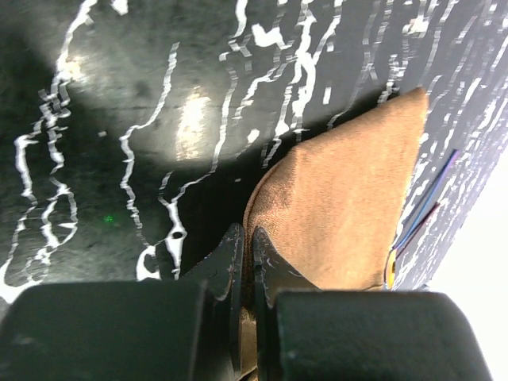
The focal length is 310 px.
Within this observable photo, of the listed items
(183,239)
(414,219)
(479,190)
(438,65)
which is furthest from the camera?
(479,190)

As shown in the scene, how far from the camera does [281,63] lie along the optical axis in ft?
0.51

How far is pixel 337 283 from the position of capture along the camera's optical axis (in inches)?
11.67

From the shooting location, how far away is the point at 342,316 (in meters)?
0.03

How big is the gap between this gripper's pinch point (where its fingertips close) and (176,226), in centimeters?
3.9

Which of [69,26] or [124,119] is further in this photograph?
[124,119]

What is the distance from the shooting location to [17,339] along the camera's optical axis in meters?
0.03

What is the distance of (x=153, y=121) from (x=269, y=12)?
72 millimetres

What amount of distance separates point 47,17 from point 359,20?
159 mm

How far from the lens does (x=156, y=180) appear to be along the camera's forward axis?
0.14 m

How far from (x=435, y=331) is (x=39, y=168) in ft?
0.40

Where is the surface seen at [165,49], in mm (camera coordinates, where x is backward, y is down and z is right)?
(-117, -55, -34)

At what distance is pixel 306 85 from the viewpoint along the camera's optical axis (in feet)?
0.57

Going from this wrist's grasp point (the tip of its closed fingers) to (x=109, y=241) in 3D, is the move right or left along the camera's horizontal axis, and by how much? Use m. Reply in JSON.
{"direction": "left", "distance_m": 0.063}

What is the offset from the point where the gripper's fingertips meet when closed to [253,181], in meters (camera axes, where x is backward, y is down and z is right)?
(-0.032, -0.026, 0.001)

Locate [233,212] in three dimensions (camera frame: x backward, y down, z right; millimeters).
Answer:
(-181, 11, -13)

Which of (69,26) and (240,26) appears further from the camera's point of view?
(240,26)

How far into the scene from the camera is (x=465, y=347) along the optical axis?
1.19 inches

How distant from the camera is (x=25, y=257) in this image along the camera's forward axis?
0.12 metres

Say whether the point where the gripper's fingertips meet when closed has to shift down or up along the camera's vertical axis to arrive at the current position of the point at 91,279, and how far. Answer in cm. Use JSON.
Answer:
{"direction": "down", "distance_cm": 2.0}

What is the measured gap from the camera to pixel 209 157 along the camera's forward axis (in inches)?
6.02

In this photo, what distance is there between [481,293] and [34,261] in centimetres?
85.6

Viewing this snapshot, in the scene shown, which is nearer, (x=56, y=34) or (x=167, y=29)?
(x=56, y=34)

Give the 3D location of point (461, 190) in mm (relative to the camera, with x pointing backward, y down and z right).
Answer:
(-537, -5, 362)

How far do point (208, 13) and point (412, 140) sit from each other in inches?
7.76

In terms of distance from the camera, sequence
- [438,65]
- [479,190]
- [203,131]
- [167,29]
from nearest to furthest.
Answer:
[167,29] < [203,131] < [438,65] < [479,190]

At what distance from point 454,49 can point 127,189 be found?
0.30m
